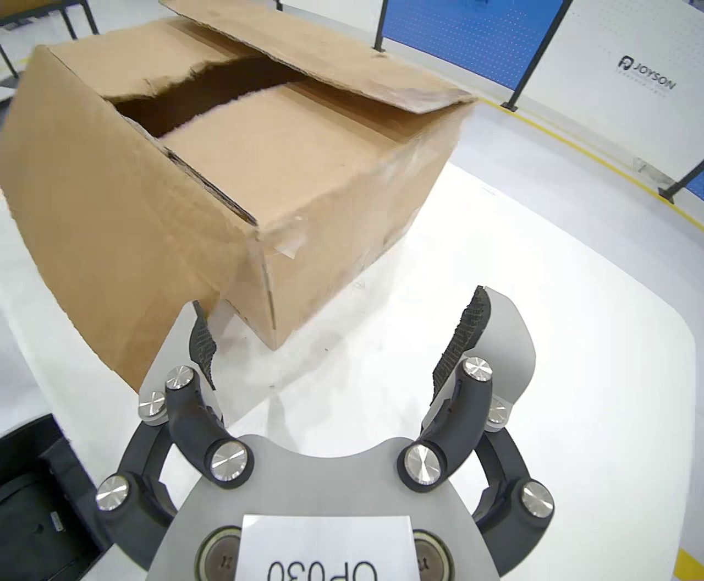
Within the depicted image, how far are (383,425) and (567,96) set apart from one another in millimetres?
3050

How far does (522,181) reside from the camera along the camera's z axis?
1.64 m

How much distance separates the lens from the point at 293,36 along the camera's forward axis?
0.23 m

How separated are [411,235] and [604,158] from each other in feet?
9.76

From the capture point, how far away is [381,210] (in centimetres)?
21.3

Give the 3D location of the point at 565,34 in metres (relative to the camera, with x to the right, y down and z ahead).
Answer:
(1.768, -1.866, 1.684)

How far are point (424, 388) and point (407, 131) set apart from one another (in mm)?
221

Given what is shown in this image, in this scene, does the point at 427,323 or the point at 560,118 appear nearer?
the point at 427,323

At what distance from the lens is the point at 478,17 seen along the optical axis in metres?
1.96

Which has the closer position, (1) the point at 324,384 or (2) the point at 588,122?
(1) the point at 324,384

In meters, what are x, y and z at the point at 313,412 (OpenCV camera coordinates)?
(-0.019, 0.114, 0.225)

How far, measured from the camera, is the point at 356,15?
2.54 m

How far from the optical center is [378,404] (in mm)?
234

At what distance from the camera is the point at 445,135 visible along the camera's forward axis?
0.21 m

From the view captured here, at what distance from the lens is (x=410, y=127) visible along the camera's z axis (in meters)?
0.18

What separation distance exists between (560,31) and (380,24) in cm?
161.9

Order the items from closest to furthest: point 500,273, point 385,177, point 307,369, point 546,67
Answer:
point 385,177 → point 307,369 → point 500,273 → point 546,67

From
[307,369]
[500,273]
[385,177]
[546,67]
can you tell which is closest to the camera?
[385,177]

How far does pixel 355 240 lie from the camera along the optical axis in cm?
21.3

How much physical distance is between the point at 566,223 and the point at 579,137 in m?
1.31

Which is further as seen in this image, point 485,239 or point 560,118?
point 560,118

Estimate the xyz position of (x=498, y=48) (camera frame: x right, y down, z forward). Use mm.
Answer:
(1404, -1971, 2021)

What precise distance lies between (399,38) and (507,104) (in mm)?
1250
